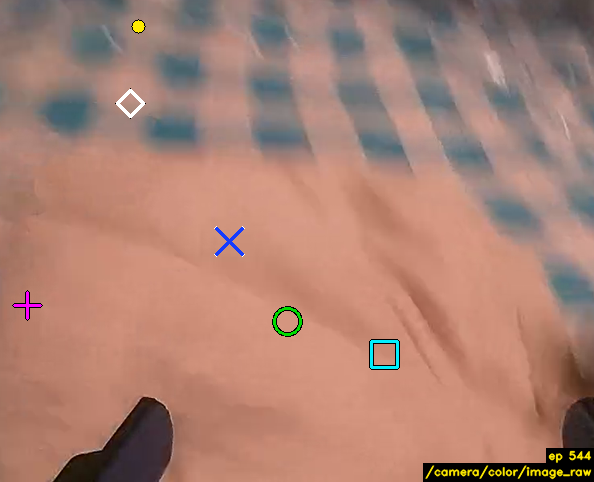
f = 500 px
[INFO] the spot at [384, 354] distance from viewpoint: 27.3 centimetres
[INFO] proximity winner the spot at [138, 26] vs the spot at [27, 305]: the spot at [27, 305]
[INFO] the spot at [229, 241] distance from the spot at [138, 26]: 37.3 centimetres
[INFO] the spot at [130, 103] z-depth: 48.4 centimetres
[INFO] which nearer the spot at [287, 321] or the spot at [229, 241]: the spot at [287, 321]
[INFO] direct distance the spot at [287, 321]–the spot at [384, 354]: 5.9 centimetres
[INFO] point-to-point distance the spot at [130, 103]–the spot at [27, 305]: 29.0 centimetres
